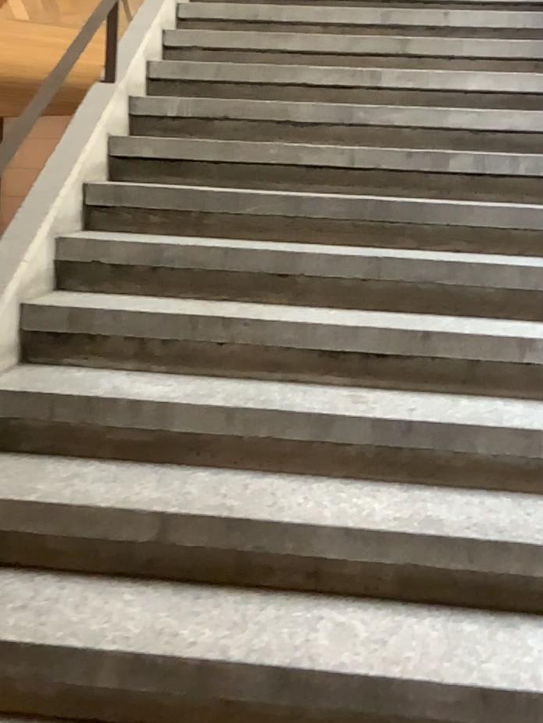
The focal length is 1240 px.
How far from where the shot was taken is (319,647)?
7.25 feet

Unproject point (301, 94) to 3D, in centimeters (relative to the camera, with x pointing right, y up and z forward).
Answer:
(11, 96, 438)

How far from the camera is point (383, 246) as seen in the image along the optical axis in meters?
3.48

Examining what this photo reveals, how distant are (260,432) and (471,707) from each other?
86 centimetres

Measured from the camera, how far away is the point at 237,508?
8.31ft

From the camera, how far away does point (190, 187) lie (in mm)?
3828

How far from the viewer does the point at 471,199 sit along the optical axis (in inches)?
146

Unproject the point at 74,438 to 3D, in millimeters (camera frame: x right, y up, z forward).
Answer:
(-442, -171, 2802)

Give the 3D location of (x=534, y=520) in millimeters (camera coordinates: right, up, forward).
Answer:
(522, -311, 2526)

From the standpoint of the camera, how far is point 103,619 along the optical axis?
7.47 ft

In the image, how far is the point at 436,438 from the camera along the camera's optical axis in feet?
9.09

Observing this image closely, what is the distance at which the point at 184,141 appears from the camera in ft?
13.5

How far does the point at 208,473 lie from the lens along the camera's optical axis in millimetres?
2685
